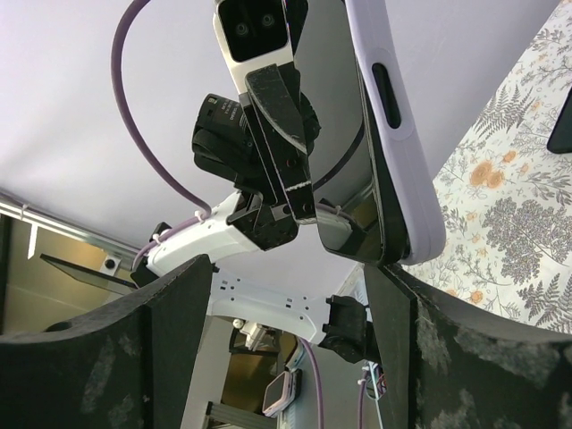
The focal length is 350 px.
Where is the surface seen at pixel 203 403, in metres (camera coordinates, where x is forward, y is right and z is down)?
(2.304, -0.572, 1.229)

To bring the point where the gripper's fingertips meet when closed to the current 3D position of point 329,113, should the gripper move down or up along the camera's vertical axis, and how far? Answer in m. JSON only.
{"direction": "up", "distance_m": 0.059}

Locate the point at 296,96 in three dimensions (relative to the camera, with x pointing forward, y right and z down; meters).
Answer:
(0.210, 0.004, -0.073)

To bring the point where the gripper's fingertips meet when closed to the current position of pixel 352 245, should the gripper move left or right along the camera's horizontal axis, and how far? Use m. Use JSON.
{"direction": "right", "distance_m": 0.025}

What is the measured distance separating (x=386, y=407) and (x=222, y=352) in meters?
2.223

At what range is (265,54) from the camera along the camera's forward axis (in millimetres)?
237

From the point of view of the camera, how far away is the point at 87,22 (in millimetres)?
631

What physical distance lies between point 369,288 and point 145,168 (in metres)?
0.734

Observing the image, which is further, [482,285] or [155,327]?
[482,285]

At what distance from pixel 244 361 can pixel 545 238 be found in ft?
10.845

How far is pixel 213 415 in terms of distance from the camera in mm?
2259

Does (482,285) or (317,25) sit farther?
(482,285)

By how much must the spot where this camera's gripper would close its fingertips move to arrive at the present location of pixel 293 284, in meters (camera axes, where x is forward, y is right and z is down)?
(0.783, 0.012, 0.157)

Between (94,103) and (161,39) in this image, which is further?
(94,103)

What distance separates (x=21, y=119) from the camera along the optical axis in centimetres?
72.3

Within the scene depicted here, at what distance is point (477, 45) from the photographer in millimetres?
637

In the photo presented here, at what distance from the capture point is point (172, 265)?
1.525 feet

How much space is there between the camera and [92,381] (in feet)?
0.203

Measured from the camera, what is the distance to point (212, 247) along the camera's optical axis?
0.419 metres

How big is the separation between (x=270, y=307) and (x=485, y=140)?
45.9cm

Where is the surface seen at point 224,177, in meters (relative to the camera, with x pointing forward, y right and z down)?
(0.341, -0.063, -0.040)

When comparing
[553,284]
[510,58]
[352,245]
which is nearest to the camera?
[352,245]

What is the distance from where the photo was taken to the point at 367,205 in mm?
112

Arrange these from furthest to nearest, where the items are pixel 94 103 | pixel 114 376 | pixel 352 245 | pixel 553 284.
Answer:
pixel 94 103 > pixel 553 284 > pixel 352 245 > pixel 114 376

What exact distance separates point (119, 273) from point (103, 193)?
0.707 ft

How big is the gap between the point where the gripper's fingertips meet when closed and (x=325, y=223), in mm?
25

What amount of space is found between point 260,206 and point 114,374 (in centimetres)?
27.8
